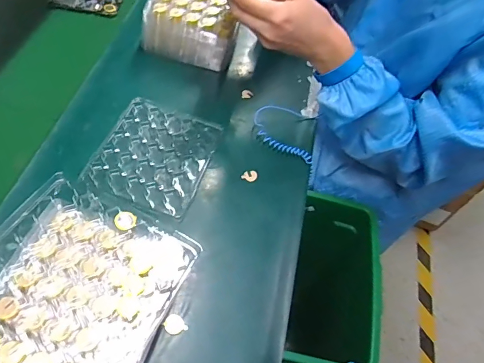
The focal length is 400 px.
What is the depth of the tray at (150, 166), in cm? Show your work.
Edges: (94, 153), (197, 190)
Real size ≈ 14.9 cm
Apparent size = √((197 − 94)² + (190 − 153)²) = 109 px
Depth = focal length × real size / apparent size = 400 × 14.9 / 109 = 54.7 cm
